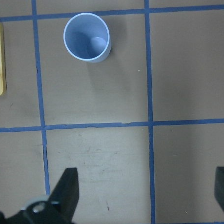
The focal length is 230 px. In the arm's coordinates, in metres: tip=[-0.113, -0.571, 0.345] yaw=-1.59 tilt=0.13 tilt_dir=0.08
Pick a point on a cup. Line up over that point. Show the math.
Cup: at (87, 37)
Spot straight below the gripper: (140, 121)
Gap right in the image ≈ -0.107 m
Gap up in the image ≈ 0.177 m
Image right, in the arm's axes = (cos(yaw), sin(yaw)) = (cos(-1.59), sin(-1.59)) = (-0.019, -1.000)
Image up, in the arm's axes = (-sin(yaw), cos(yaw)) = (1.000, -0.019)
Move = gap right * image right + gap up * image up = -0.107 * (-0.019, -1.000) + 0.177 * (1.000, -0.019) = (0.179, 0.104) m
New position = tip + move = (-0.113, -0.571) + (0.179, 0.104) = (0.066, -0.467) m
Distance to move = sqrt(0.179^2 + 0.104^2) = 0.207 m
Already lined up (within 0.02 m)? 0.207 >= 0.02, so no
